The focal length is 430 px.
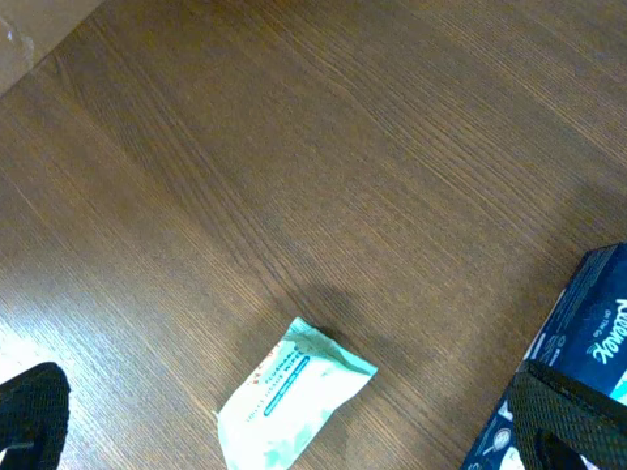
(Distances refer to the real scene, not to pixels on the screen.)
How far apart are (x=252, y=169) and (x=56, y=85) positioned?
0.220 metres

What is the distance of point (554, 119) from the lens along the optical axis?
35.7 cm

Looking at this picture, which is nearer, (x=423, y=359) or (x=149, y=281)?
(x=423, y=359)

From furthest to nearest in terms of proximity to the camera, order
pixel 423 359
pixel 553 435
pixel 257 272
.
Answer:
1. pixel 257 272
2. pixel 423 359
3. pixel 553 435

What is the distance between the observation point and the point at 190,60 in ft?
1.314

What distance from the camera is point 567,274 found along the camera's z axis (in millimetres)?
330

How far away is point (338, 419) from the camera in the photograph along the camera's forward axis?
1.060ft

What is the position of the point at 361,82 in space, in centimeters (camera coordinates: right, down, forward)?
(4.2, -13.6, 38.0)

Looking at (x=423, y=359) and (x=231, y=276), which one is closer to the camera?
(x=423, y=359)

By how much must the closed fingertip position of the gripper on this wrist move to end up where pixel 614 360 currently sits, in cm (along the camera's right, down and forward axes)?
(18.6, 4.3, 16.4)

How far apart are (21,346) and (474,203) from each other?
40.2 centimetres

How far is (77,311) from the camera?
359 millimetres

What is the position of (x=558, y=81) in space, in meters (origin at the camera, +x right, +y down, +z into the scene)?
(0.209, -0.131, 0.364)

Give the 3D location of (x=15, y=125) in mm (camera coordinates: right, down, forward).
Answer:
(-290, -106, 402)

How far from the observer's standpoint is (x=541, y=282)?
33.1 centimetres

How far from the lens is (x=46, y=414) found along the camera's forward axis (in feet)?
0.240

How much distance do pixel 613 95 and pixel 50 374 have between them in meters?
0.433

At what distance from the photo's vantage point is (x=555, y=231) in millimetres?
338

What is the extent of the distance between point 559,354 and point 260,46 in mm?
352

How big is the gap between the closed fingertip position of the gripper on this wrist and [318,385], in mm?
204

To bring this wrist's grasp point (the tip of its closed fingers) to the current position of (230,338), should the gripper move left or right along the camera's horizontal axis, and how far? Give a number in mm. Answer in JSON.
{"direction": "left", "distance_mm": 65}

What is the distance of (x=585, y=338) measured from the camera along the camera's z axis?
270 mm

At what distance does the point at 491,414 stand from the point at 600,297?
239 mm

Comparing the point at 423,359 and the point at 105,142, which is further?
the point at 105,142

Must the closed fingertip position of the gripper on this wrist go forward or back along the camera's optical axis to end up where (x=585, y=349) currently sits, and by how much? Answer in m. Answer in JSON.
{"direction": "forward", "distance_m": 0.172}

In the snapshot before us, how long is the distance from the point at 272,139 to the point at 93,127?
0.568 ft

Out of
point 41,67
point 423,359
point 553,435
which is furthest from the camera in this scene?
point 41,67
